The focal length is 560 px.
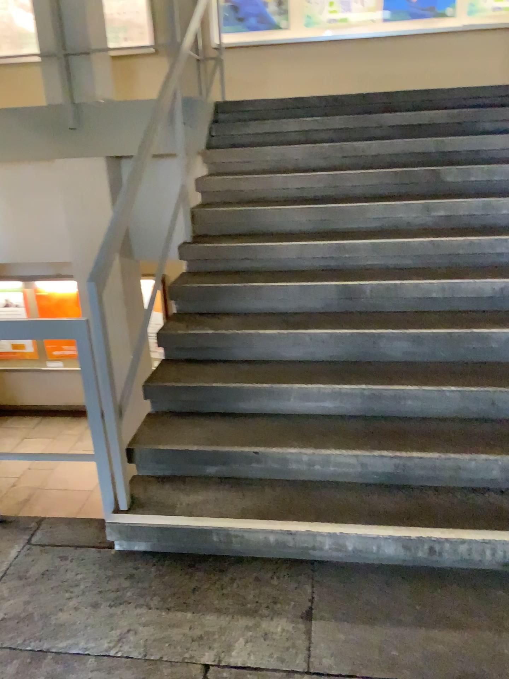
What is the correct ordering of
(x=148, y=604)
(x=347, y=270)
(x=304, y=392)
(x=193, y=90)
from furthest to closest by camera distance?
(x=193, y=90)
(x=347, y=270)
(x=304, y=392)
(x=148, y=604)

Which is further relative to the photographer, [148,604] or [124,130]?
[124,130]

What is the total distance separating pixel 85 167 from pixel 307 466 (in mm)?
2937

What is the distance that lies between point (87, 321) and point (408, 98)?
319 centimetres

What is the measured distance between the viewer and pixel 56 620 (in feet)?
6.40

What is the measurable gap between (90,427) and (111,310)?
1.86 meters

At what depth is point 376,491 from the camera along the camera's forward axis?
229 centimetres

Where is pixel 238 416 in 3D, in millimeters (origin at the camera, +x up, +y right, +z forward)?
(-387, -68, 2590)

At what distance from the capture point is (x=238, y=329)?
9.43ft

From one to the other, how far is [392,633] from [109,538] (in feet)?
3.64

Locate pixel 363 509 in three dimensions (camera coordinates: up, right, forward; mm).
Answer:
(-692, 429, 2205)

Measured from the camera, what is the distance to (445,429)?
239 cm

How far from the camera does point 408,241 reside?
3.22m

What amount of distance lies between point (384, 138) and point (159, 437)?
2.59 m

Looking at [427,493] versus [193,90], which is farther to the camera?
[193,90]

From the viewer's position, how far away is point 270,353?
109 inches

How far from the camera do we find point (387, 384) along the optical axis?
2.53 metres

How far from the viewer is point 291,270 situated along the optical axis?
10.3 ft

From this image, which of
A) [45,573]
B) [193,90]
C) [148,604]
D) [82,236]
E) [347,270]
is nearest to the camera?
[148,604]

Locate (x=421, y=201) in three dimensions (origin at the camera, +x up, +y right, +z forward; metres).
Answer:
(0.78, 1.00, 3.36)

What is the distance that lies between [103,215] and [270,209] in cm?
138

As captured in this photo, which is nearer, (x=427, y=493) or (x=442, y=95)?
(x=427, y=493)

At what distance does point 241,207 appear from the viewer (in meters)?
3.50
